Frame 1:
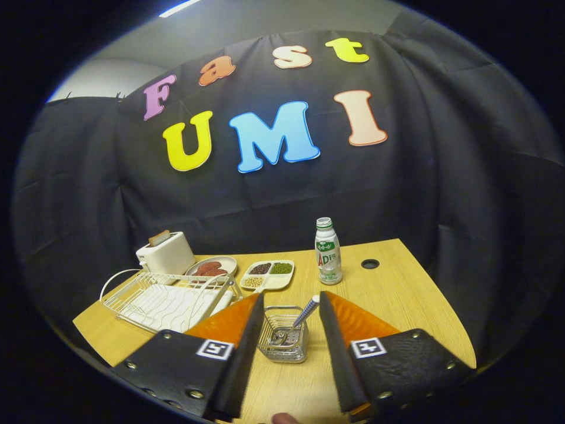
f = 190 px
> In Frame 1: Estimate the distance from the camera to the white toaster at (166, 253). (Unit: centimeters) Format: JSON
{"result_cm": 59.4}
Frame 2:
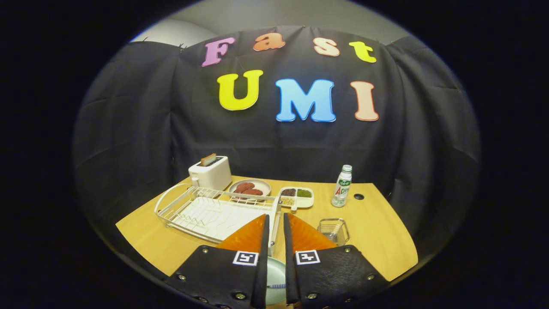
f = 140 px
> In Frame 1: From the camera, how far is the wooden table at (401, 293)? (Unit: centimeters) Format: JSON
{"result_cm": 35.4}
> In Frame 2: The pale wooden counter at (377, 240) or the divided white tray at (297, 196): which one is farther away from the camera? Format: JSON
{"result": "divided white tray"}
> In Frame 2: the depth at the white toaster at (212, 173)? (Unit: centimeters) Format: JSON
{"result_cm": 56.8}
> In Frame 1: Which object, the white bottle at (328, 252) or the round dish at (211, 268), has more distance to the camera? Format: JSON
{"result": "round dish"}
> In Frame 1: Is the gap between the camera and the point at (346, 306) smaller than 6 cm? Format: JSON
{"result": false}
